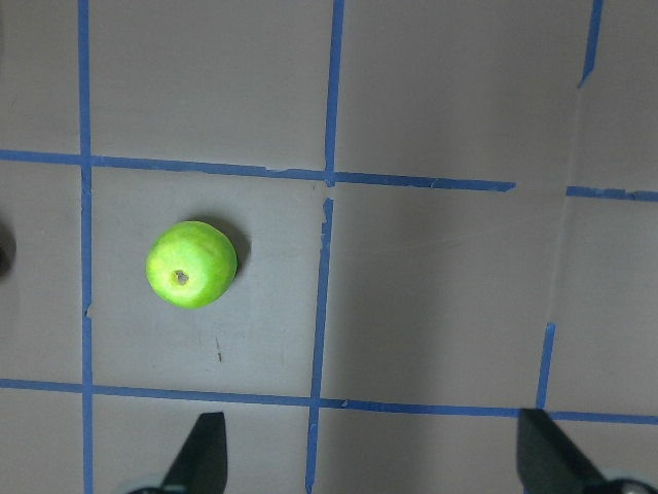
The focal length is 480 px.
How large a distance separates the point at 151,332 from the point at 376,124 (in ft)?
1.019

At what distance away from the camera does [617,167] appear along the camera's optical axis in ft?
1.534

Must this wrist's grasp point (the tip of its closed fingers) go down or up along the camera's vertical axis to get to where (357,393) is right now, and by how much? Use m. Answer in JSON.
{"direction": "down", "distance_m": 0.095}

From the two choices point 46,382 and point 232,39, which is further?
point 46,382

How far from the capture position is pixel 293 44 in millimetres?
448

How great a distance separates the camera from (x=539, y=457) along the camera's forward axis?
129mm

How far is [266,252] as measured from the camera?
480 mm

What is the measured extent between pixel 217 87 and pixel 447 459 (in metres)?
0.452

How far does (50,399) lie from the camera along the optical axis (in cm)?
50.3

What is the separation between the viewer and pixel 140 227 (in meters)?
0.475

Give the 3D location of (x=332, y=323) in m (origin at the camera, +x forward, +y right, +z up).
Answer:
(0.492, 0.001, -0.077)

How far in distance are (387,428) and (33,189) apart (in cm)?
43.4

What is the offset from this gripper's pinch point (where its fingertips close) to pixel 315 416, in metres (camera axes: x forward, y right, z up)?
(0.347, -0.030, -0.121)

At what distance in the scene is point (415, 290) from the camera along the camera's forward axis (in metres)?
0.486

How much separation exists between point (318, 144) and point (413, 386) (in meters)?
0.269

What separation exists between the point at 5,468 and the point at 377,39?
1.948ft

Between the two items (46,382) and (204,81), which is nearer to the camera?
(204,81)

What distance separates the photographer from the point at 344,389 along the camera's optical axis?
50.3 cm

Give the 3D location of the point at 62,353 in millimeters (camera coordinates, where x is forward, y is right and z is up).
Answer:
(495, -280, -109)

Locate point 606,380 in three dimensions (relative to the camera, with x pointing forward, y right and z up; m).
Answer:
(0.503, 0.290, -0.139)

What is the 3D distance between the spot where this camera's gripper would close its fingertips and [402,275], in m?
0.330

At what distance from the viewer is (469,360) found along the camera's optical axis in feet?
1.636

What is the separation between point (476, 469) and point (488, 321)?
0.168 metres

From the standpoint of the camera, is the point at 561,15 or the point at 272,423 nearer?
the point at 561,15

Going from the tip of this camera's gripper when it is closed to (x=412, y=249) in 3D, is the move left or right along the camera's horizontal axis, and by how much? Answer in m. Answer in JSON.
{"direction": "right", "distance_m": 0.069}
